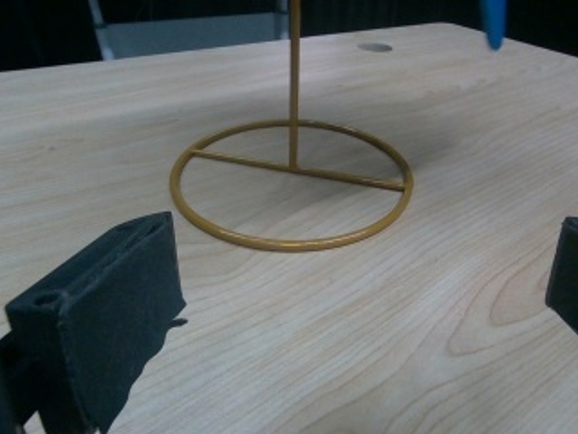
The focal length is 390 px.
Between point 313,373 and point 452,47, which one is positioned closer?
point 313,373

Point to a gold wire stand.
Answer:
[293,181]

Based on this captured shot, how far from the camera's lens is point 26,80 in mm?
413

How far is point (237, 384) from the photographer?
149 mm

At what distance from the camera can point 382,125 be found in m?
0.334

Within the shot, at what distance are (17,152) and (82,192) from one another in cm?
8.1

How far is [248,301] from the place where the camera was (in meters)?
0.182

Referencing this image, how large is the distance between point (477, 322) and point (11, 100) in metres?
0.414

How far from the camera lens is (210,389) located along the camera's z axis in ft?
0.486

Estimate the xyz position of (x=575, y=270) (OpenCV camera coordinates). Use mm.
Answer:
(56, 10, 71)

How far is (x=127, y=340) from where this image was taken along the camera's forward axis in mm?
74

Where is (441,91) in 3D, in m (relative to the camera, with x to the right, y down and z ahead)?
(0.163, -0.135, 0.405)

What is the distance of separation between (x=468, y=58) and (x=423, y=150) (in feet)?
0.985

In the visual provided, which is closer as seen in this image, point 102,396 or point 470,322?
point 102,396

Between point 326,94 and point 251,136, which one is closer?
point 251,136

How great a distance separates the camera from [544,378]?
0.145 metres

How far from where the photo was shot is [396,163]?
28.0 cm

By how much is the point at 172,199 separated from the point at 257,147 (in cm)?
8.2
